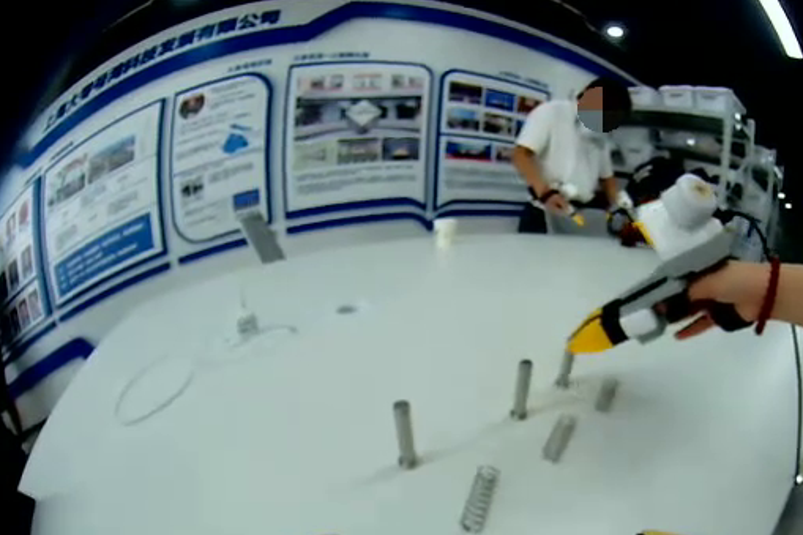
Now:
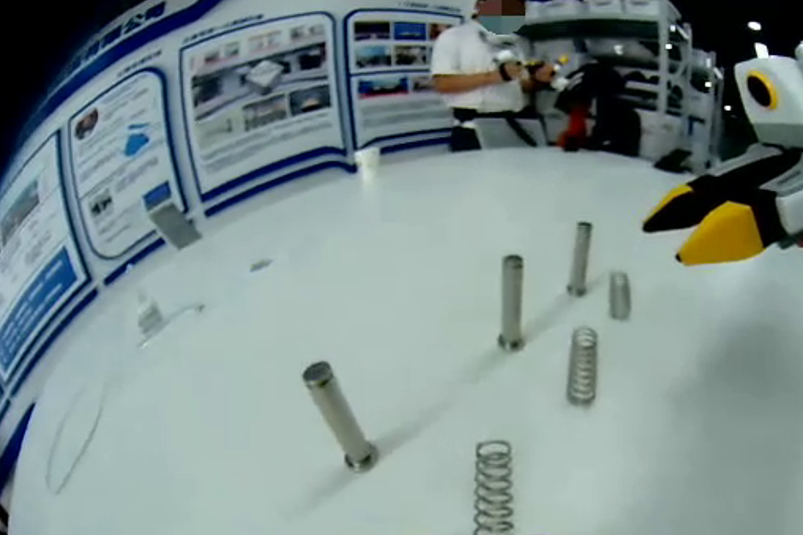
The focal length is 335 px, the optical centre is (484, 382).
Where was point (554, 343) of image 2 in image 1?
[548, 419]
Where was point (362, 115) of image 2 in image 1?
[445, 175]
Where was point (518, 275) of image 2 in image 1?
[528, 373]
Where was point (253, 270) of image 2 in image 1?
[340, 312]
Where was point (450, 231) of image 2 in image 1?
[500, 320]
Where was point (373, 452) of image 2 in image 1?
[418, 459]
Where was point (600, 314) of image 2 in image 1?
[588, 406]
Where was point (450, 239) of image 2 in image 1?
[498, 327]
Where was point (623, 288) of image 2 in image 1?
[610, 390]
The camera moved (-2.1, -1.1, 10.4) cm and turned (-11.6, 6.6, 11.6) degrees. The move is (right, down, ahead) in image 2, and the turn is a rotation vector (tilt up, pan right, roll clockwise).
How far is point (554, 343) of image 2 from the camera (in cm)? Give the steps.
Same point in image 1: (548, 419)
Lens distortion: small
With the camera's turn undone = (548, 419) rotated by (11.6, -6.6, -11.6) degrees = (508, 342)
Disparity in x = 508 - 554 = -46 px
Pixels from centre = 508 - 484 = 24 px
Depth = (focal length · move right - pixels from centre · move ahead) / disparity = (335 · (-2.1) - 24 · 10.4) / (-46) = (-703.5 - 249.6) / (-46) = -953.1 / (-46) = 20.7 cm
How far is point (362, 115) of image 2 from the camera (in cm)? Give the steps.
Same point in image 1: (445, 175)
Lens distortion: too large to triangulate
Depth ≈ 153.4 cm
